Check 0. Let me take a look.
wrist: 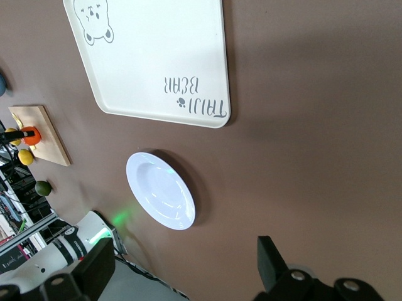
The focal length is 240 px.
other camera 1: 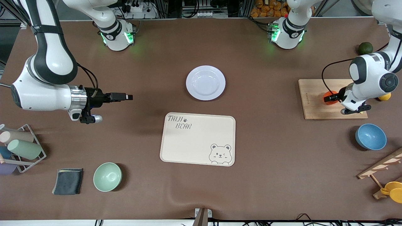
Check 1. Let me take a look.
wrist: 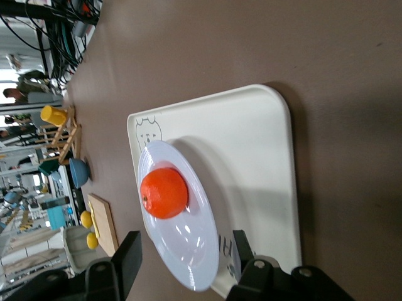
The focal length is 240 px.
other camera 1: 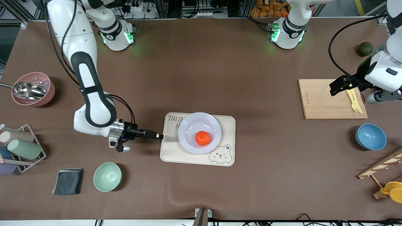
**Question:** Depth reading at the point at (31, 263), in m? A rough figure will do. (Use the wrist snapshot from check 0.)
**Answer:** Roughly 0.82 m from the viewpoint.

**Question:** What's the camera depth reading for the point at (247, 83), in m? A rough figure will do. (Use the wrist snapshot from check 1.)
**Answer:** That's 0.24 m.

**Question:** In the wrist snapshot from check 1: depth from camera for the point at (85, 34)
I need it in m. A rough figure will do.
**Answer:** 0.69 m, roughly.

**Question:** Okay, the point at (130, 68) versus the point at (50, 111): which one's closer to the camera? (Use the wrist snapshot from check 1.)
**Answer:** The point at (130, 68) is nearer the lens.

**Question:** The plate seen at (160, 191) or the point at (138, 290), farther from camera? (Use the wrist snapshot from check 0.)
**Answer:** Looks like the point at (138, 290).

